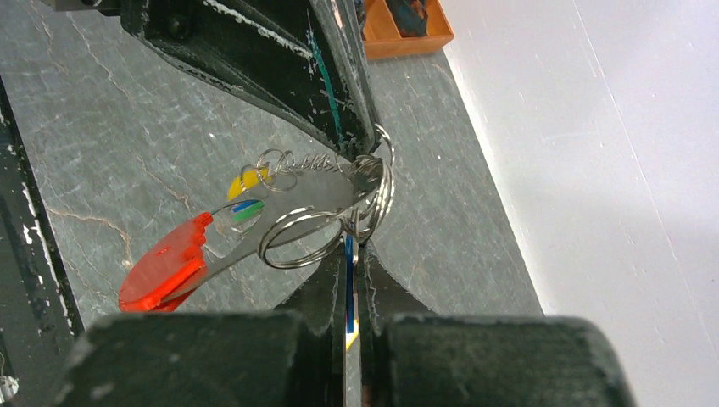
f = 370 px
Let me know the depth of the surface at (x=630, y=121). Give it in inches. 23.4
Let me know the depth of the surface at (x=535, y=229). Give it in inches. 29.4
Let me know the depth of the surface at (x=617, y=124). Give it in inches. 23.9
Let me know the depth of the surface at (x=513, y=123). Give it in inches. 28.7
Let me know the depth of the surface at (x=291, y=197). Give it in inches. 5.2
